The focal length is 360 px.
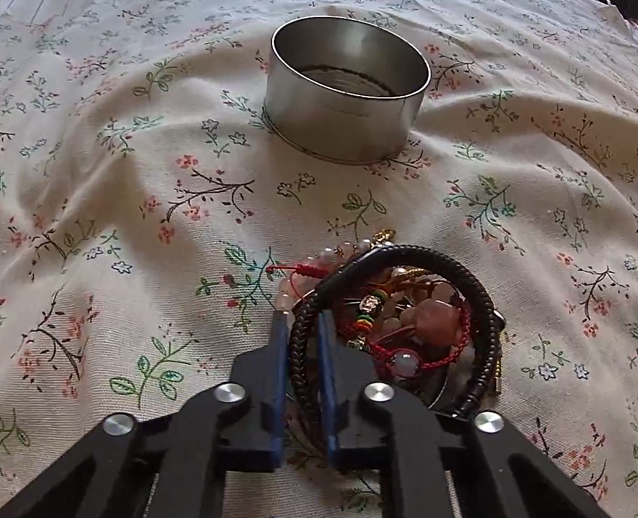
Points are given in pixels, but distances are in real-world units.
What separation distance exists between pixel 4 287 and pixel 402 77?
28.7cm

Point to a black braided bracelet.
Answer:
(490, 319)

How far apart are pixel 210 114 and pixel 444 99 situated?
16.2 cm

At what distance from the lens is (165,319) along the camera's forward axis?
0.144 m

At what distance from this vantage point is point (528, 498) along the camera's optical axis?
5.3 centimetres

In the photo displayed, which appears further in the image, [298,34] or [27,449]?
[298,34]

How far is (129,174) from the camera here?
0.544 ft

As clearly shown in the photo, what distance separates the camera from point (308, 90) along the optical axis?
0.168 m

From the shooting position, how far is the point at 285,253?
6.44 inches

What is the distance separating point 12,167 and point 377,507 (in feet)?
0.958

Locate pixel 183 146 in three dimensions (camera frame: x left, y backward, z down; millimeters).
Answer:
(73, -180, -60)

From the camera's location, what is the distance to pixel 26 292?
151 mm

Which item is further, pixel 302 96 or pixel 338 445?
pixel 302 96

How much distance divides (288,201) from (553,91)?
24.1 cm

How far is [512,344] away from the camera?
14.1 cm

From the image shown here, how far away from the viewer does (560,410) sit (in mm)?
115

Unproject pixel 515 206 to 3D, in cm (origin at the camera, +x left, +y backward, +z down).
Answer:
(-11.2, -18.2, -2.8)

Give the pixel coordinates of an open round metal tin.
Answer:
(349, 85)

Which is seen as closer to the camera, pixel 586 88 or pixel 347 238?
pixel 347 238
